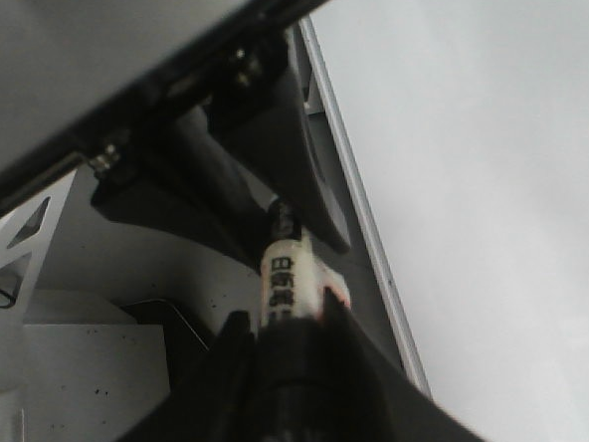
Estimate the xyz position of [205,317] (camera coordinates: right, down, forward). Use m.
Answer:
(-0.201, 0.216, 1.104)

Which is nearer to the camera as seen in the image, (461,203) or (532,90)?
(532,90)

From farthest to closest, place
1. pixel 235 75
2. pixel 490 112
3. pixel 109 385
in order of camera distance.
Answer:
1. pixel 109 385
2. pixel 490 112
3. pixel 235 75

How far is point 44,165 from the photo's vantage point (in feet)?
0.278

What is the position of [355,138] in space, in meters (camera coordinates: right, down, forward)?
(0.060, -0.081, 0.483)

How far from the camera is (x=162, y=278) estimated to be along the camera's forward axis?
1132 mm

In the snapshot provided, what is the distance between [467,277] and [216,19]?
13.81 inches

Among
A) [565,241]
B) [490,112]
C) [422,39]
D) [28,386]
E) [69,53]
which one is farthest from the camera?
[28,386]

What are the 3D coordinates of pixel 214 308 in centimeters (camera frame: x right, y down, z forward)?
(-18.2, 19.8, 111.4)

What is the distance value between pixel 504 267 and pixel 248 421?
1.063 feet

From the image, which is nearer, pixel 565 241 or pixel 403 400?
pixel 403 400

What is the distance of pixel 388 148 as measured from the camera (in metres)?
0.450

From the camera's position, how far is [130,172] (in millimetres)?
133

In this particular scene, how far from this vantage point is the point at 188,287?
112.8 cm

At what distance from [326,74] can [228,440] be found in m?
0.495

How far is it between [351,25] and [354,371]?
465 millimetres

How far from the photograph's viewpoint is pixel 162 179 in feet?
0.443

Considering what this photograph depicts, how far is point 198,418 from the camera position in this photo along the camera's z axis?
2.84 inches

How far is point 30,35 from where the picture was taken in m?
0.060

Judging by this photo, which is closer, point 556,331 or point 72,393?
point 556,331

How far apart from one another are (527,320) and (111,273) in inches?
38.64

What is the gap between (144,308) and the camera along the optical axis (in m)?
0.966

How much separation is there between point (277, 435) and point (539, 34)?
14.17 inches
